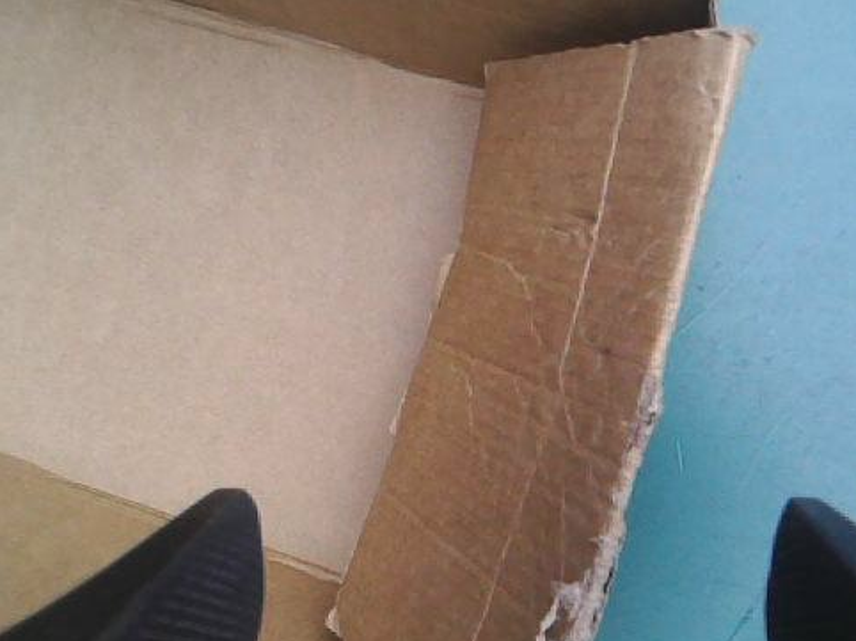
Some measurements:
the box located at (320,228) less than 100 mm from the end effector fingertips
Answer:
no
